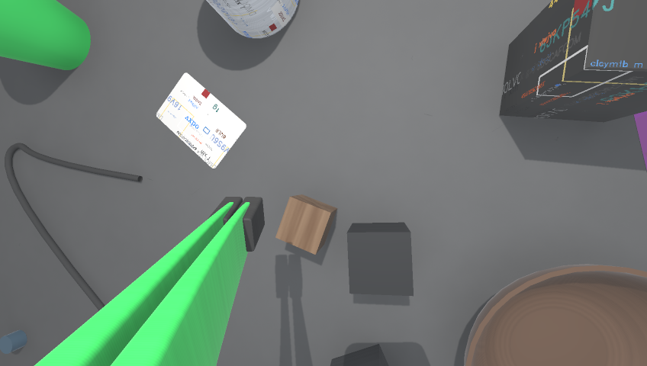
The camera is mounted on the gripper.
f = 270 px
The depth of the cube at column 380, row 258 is 18cm.
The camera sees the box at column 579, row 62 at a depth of 13cm.
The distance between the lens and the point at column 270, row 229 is 24cm.
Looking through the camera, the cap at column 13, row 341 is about 29cm away.
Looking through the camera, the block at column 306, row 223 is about 20cm away.
